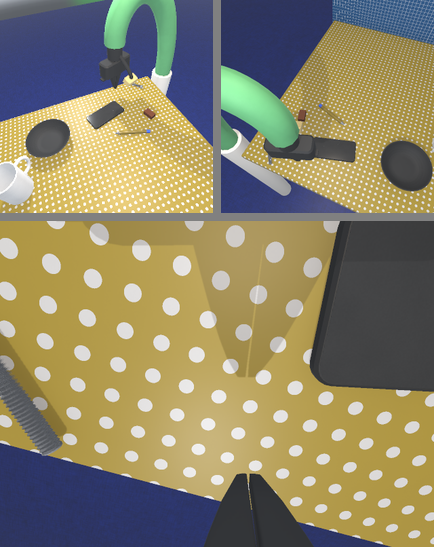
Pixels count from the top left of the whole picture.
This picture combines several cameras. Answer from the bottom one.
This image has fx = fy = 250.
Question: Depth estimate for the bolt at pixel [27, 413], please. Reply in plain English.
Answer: The camera sees the bolt at pixel [27, 413] at a depth of 111 mm.

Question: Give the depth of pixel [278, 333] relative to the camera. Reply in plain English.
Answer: From where the picture was taken, pixel [278, 333] is about 106 mm away.

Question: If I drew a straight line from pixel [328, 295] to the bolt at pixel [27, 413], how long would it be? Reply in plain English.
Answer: Going straight from pixel [328, 295] to the bolt at pixel [27, 413] covers 138 mm.

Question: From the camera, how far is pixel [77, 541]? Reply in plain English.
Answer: Along the camera's viewing axis, pixel [77, 541] is 1496 mm out.

